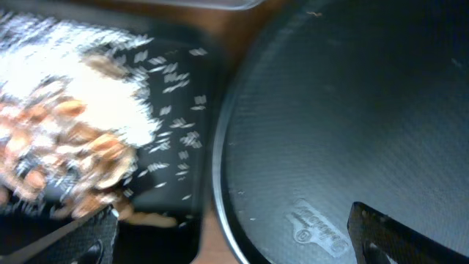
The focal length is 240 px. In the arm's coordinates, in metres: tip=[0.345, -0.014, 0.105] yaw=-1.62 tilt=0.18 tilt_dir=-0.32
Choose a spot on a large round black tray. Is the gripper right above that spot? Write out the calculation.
Large round black tray: pixel (352, 110)
Where the gripper would land: (226, 136)
Error right in the image ≈ 0.109 m
Error up in the image ≈ 0.022 m
Image right, in the arm's axes = (cos(yaw), sin(yaw)) = (cos(-1.62), sin(-1.62)) = (-0.049, -0.999)
Image up, in the arm's axes = (-sin(yaw), cos(yaw)) = (0.999, -0.049)
Move = error right · image right + error up · image up = 0.109 · (-0.049, -0.999) + 0.022 · (0.999, -0.049) = (0.017, -0.110) m
Goal = tip + move = (0.345, -0.014) + (0.017, -0.110) = (0.362, -0.124) m
Length of the move = √(0.017² + (-0.110)²) = 0.111 m
Lined up (within 0.02 m)? 0.111 ≥ 0.02, so no
